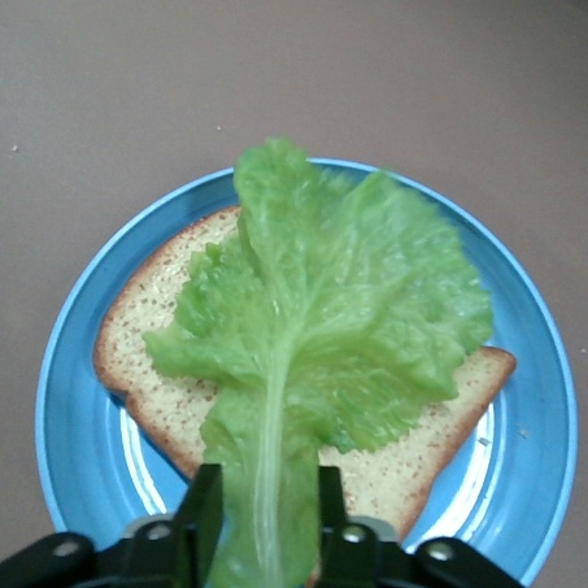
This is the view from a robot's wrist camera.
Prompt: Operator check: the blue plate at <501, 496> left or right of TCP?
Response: right

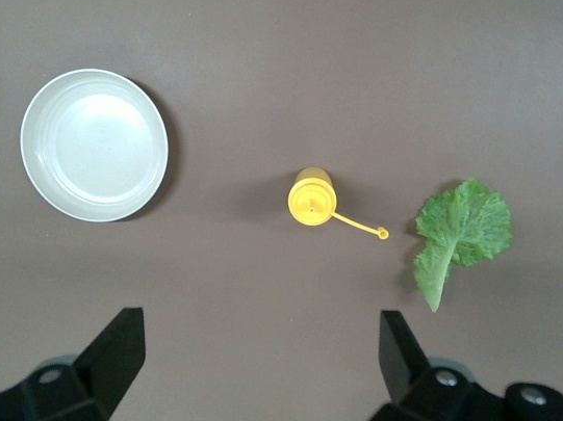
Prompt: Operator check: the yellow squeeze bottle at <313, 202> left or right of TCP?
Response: right

